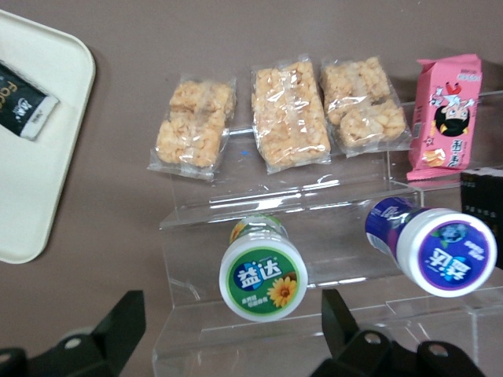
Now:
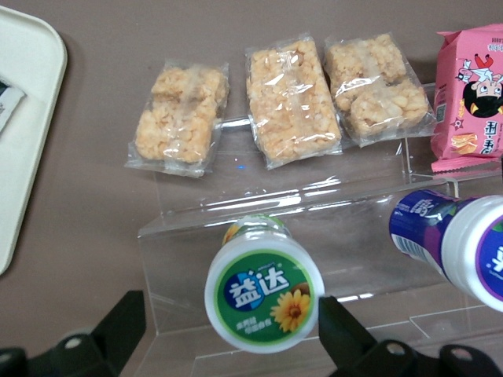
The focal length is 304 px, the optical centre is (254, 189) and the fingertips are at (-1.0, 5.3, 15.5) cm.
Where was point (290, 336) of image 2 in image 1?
[281, 310]
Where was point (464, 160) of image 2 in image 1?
[434, 171]
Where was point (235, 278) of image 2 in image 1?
[242, 267]
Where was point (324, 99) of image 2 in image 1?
[317, 115]
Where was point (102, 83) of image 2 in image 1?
[125, 92]
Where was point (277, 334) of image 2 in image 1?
[271, 308]
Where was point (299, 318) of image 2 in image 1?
[287, 297]
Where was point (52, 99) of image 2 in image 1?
[82, 106]
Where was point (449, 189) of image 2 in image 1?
[416, 197]
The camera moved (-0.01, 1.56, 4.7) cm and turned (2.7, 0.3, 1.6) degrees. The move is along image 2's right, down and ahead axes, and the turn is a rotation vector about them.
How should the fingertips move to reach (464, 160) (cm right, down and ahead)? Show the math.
Same point in image 1: (434, 171)
Lens distortion: small
Corrected for the turn = (434, 171) rotated by (-2.7, -0.3, -1.6) degrees = (431, 180)
Parallax in x = 431 - 464 = -33 px
Pixels from centre = 431 - 254 = 177 px
Depth = (focal length * move right - pixels from centre * move ahead) / parallax = (304 * (-0.01) - 177 * 4.7) / (-33) = (-3.04 - 831.9) / (-33) = -834.94 / (-33) = 25.3 cm
Right of the camera = (x - centre x) * depth / focal length = (464 - 254) * 25.3 / 304 = 17.5 cm
Down from the camera = (y - centre y) * depth / focal length = (160 - 189) * 25.3 / 304 = -2.4 cm
Offset = (right, down, depth) - fingertips = (17.5, -2.4, 25.3) - (-1.0, 5.3, 15.5) = (18.5, -7.7, 9.8) cm
Is that point where the fingertips would close? no
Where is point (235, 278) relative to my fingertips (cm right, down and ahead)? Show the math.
Same point in image 1: (242, 267)
Lens distortion: small
Corrected for the turn = (242, 267) rotated by (-2.7, -0.3, -1.6) degrees = (243, 283)
Parallax in x = 243 - 235 = 8 px, too small to triangulate
Depth by eye ~ 13.8 cm
Right of the camera = (x - centre x) * depth / focal length = (235 - 254) * 13.8 / 304 = -0.9 cm
Down from the camera = (y - centre y) * depth / focal length = (278 - 189) * 13.8 / 304 = 4.0 cm
Offset = (right, down, depth) - fingertips = (-0.9, 4.0, 13.8) - (-1.0, 5.3, 15.5) = (0.1, -1.3, -1.7) cm
Is that point where the fingertips would close? maybe
